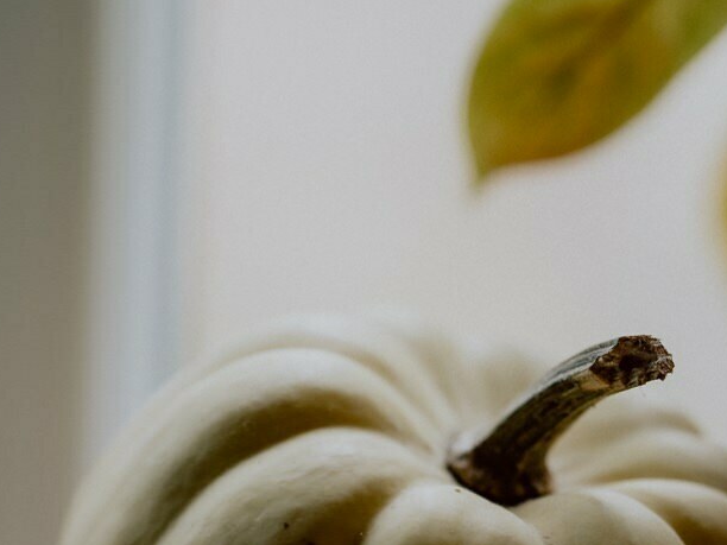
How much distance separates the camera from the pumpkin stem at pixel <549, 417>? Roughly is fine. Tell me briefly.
Estimated at 42 centimetres.
